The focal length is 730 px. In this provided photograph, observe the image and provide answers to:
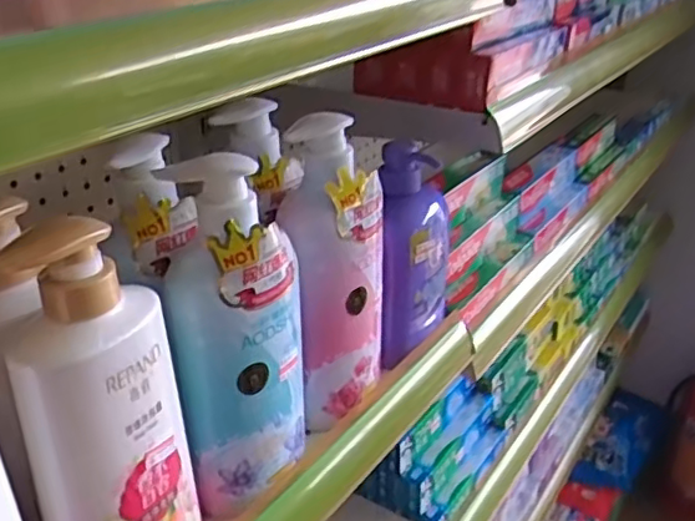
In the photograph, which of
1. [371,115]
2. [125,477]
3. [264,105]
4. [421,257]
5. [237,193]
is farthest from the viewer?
[371,115]

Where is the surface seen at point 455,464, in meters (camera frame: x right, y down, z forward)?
(0.135, 0.256, 0.911)

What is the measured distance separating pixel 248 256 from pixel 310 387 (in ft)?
0.495

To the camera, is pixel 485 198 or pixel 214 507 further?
pixel 485 198

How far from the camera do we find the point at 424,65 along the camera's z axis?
635 millimetres

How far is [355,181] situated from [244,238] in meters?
0.118

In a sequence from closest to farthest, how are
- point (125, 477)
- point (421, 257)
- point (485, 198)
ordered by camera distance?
point (125, 477) → point (421, 257) → point (485, 198)

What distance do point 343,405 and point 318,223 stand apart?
5.86 inches

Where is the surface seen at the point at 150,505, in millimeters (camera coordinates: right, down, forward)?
(-104, 129, 383)

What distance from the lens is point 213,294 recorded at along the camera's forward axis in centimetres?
40.3

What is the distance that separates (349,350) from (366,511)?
1.317ft

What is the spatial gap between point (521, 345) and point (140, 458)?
788 millimetres

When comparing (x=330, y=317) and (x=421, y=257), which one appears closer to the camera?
(x=330, y=317)

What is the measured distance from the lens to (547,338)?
1160 mm

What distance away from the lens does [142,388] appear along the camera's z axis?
1.183 ft

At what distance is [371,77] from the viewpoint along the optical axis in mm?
663

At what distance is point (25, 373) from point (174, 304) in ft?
0.318

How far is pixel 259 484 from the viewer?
18.48 inches

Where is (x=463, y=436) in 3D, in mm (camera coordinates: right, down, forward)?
(150, 227, 936)

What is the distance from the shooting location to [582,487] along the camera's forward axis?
181.3cm

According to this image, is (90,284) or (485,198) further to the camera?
(485,198)

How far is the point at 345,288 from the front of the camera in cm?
50.5

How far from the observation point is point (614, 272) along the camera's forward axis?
1497 mm
